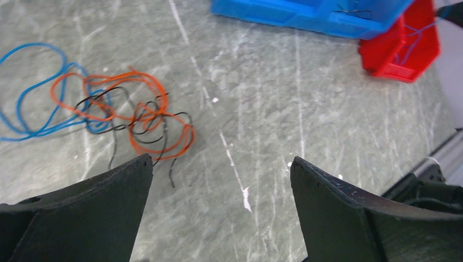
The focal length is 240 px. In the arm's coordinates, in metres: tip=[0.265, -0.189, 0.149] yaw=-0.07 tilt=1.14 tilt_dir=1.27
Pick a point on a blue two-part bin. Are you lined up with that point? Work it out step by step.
Blue two-part bin: at (361, 19)
Where the gripper would land, going straight down: (172, 167)
Offset right in the image ≈ 0.261 m
Offset up in the image ≈ 0.235 m
Image right, in the arm's axes = (cos(yaw), sin(yaw)) = (cos(-0.07), sin(-0.07)) = (0.998, -0.070)
Image up, in the arm's axes = (-sin(yaw), cos(yaw)) = (0.070, 0.998)
Move = offset right · image right + offset up · image up = 0.261 · (0.998, -0.070) + 0.235 · (0.070, 0.998) = (0.277, 0.216) m
Target = tip + move = (0.265, -0.189) + (0.277, 0.216) = (0.542, 0.027) m
Distance to move = √(0.277² + 0.216²) = 0.351 m
Lined up (within 0.02 m)? 0.351 ≥ 0.02, so no
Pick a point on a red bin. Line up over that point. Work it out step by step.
Red bin: at (386, 61)
Where the gripper would land, going straight down: (172, 167)
Offset right in the image ≈ 0.337 m
Offset up in the image ≈ 0.187 m
Image right, in the arm's axes = (cos(yaw), sin(yaw)) = (cos(-0.07), sin(-0.07)) = (0.998, -0.070)
Image up, in the arm's axes = (-sin(yaw), cos(yaw)) = (0.070, 0.998)
Move = offset right · image right + offset up · image up = 0.337 · (0.998, -0.070) + 0.187 · (0.070, 0.998) = (0.349, 0.163) m
Target = tip + move = (0.265, -0.189) + (0.349, 0.163) = (0.614, -0.026) m
Distance to move = √(0.349² + 0.163²) = 0.385 m
Already lined up (within 0.02 m)? 0.385 ≥ 0.02, so no
